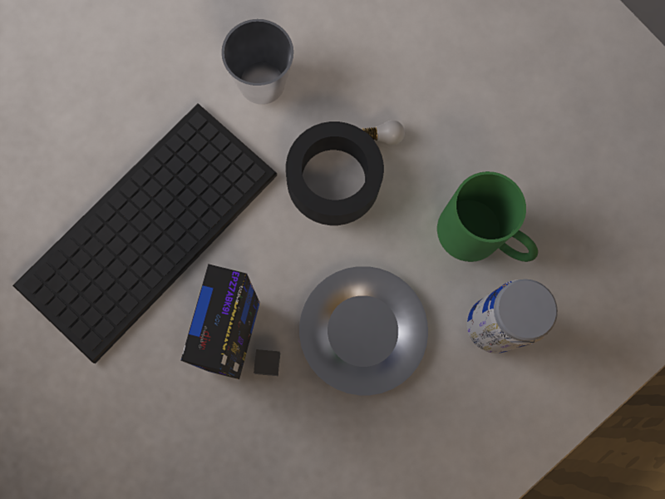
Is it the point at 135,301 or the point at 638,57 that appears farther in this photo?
the point at 638,57

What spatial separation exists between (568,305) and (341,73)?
0.391 metres

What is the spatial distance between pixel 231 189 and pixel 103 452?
1.074 ft

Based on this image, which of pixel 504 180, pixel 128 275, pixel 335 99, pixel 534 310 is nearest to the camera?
pixel 534 310

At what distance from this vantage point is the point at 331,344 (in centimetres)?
87.8

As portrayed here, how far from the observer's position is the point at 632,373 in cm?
88.6

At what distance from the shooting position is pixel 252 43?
2.985 feet

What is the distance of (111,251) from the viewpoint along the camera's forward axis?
88.3 cm

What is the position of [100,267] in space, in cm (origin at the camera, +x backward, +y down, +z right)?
(-87.6, 2.0, -26.4)

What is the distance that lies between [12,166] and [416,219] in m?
0.486

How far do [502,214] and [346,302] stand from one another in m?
0.208

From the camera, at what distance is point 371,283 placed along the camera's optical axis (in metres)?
0.887

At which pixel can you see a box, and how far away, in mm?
[222, 323], 691 mm

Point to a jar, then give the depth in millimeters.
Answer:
(512, 316), 753 millimeters

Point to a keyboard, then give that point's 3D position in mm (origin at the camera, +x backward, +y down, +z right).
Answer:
(145, 233), at (-885, -19, -216)

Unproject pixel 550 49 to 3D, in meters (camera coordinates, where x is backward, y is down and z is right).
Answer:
(-0.967, -0.251, 0.274)

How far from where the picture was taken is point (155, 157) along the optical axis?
908 mm

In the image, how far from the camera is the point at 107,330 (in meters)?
0.861

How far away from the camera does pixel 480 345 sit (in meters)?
0.868

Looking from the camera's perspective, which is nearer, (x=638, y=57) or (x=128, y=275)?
(x=128, y=275)
